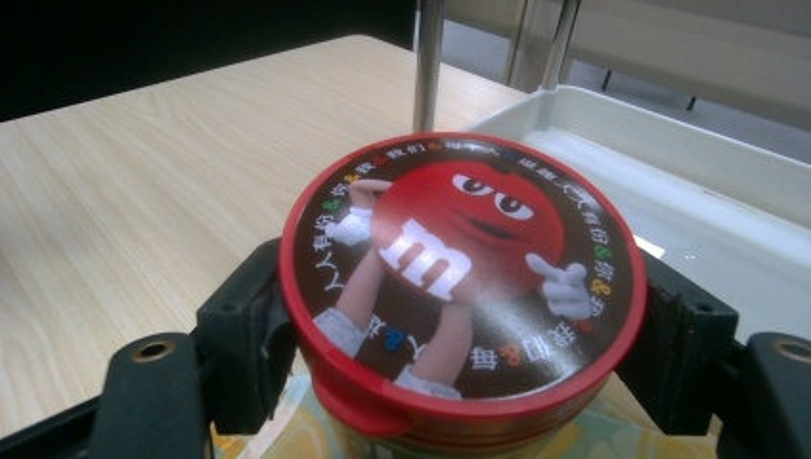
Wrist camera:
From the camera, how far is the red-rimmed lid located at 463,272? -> About 7.3 centimetres
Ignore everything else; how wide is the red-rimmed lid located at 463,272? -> About 6.4 centimetres
